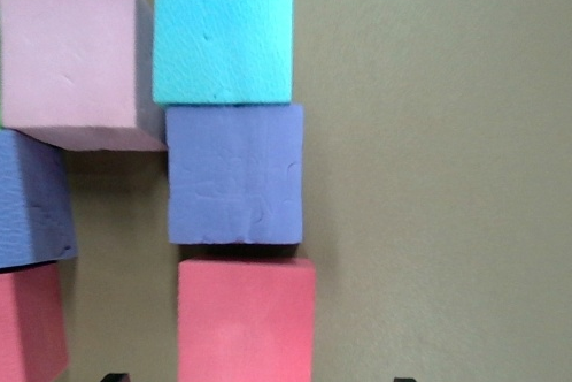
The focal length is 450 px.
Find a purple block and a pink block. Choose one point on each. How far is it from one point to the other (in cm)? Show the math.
Purple block: pixel (234, 157), depth ≈ 19.2 cm
Pink block: pixel (245, 312), depth ≈ 18.6 cm
Difference across the image ≈ 6.6 cm
Depth difference = 19.2 - 18.6 = 0.6 cm
Distance = √(difference across the image² + depth difference²) = √(6.6² + 0.6²) = 6.6 cm
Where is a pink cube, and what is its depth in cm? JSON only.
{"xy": [74, 39], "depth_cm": 18.9}
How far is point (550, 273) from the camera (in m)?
0.25
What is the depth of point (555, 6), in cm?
24.4
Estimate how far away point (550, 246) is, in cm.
24.8
